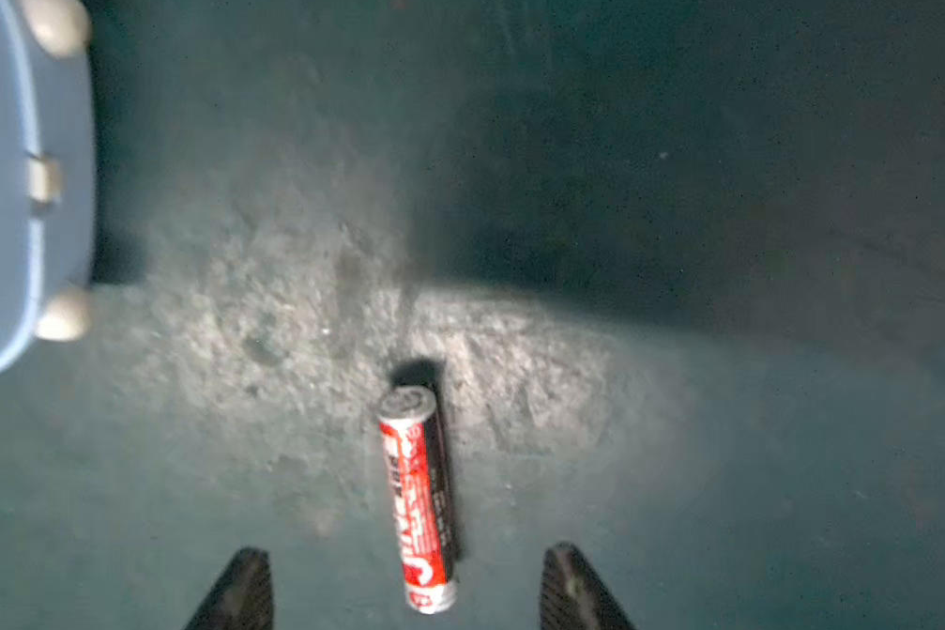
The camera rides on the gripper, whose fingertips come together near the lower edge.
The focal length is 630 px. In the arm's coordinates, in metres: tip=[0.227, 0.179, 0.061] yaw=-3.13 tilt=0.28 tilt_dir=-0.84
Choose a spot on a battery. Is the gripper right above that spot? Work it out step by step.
Battery: pixel (415, 499)
Going straight down, the gripper lands at: (431, 422)
Gap right in the picture ≈ -0.003 m
Gap up in the picture ≈ -0.016 m
Picture right, in the arm's axes = (cos(yaw), sin(yaw)) = (cos(-3.13), sin(-3.13)) = (-1.000, -0.012)
Picture up, in the arm's axes = (-sin(yaw), cos(yaw)) = (0.012, -1.000)
Move = gap right × picture right + gap up × picture up = -0.003 × (-1.000, -0.012) + (-0.016) × (0.012, -1.000) = (0.003, 0.016) m
Target = tip + move = (0.227, 0.179) + (0.003, 0.016) = (0.230, 0.195) m
Distance to move = √(0.003² + 0.016²) = 0.016 m
Lined up (within 0.02 m)? 0.016 < 0.02, so yes
